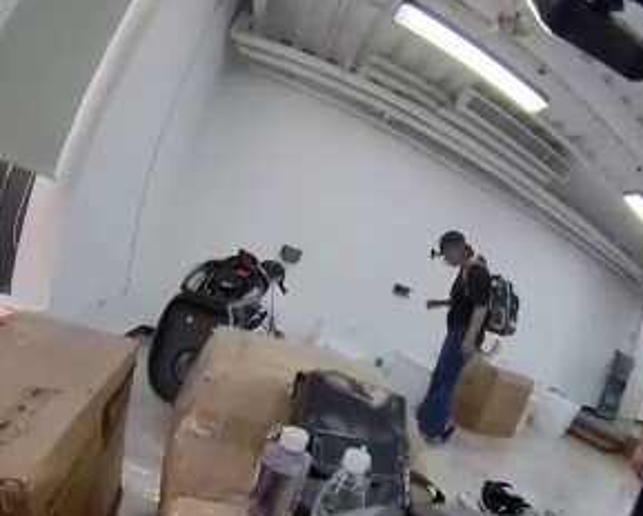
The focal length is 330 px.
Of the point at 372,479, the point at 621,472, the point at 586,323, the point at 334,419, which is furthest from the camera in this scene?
the point at 586,323

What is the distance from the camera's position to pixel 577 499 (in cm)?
141.7

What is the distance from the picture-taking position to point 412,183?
3.221m

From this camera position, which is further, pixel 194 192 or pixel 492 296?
pixel 194 192

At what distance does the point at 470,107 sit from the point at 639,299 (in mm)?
4204

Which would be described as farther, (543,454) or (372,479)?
(543,454)

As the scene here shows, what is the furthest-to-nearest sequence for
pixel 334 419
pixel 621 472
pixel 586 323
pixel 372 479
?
pixel 586 323 → pixel 621 472 → pixel 334 419 → pixel 372 479

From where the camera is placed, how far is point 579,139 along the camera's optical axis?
7.880ft

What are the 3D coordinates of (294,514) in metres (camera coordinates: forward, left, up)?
(0.450, 0.064, -0.412)

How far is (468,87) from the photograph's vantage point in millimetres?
2516

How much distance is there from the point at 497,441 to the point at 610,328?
9.896 ft

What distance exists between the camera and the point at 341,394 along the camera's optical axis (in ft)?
1.999

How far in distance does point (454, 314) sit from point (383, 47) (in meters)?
2.246

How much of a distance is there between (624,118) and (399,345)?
8.964ft

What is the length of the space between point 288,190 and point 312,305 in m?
1.038

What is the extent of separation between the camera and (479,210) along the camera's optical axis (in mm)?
3323

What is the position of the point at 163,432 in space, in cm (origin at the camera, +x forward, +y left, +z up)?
(141.9, 78.4, -77.2)

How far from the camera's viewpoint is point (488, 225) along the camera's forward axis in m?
3.331

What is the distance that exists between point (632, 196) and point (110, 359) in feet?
11.517

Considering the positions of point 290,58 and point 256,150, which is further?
point 256,150

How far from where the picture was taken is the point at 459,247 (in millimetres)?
2209

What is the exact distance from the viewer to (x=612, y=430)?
2.737m

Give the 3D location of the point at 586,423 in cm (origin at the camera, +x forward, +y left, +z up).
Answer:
(301.4, -334.1, -198.9)
